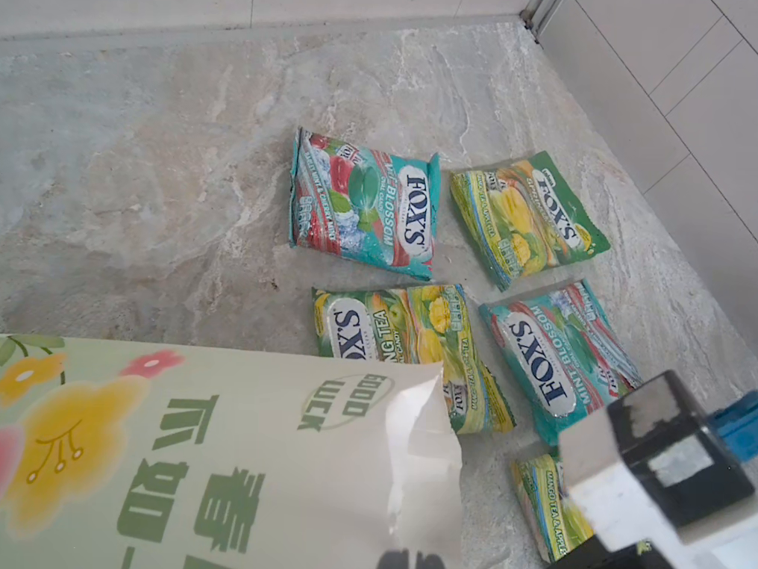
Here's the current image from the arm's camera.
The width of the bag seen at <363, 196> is 14.6 centimetres.
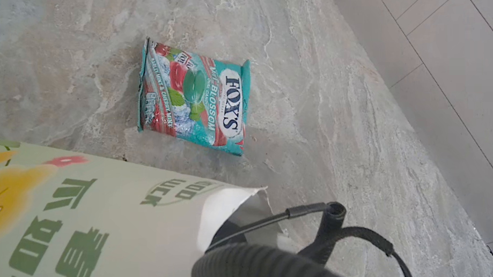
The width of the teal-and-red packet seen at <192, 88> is 14.7 centimetres.
